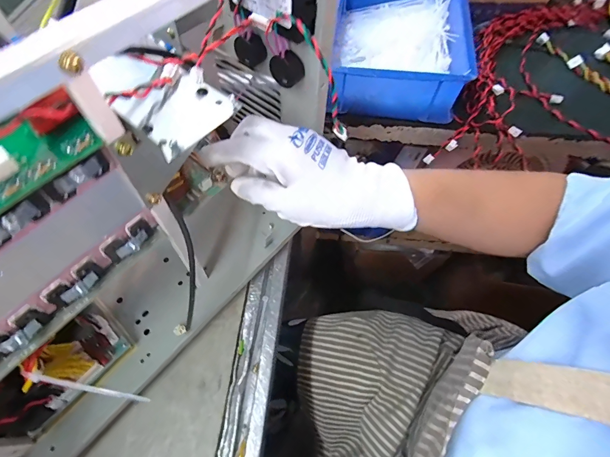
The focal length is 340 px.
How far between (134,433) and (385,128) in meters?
0.51

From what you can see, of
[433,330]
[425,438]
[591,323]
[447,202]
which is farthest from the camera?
[433,330]

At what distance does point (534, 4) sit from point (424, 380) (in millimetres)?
670

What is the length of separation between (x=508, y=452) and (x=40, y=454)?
383mm

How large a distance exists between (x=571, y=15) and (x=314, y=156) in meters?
0.70

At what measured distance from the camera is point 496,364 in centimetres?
27.1

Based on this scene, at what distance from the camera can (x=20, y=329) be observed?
0.21 m

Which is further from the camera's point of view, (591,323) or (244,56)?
(244,56)

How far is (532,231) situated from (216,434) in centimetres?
34.5

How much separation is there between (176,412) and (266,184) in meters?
0.25

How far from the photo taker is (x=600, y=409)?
8.16 inches

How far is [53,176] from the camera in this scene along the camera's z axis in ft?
0.53

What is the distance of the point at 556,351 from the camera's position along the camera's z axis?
9.40 inches

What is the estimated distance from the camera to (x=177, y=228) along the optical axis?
0.871 ft

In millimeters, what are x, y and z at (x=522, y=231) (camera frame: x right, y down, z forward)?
(184, 1, 314)

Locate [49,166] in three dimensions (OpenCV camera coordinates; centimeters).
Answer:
(-13.3, -3.2, 16.0)

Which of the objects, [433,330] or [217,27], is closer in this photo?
[217,27]

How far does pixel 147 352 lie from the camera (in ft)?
1.13

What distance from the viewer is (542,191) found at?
312 mm

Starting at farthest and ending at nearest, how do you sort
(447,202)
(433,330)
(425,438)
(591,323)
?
1. (433,330)
2. (425,438)
3. (447,202)
4. (591,323)

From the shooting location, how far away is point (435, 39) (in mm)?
548

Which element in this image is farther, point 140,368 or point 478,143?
point 478,143

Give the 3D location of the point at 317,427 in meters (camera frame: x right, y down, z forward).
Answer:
(0.015, 0.309, 0.552)
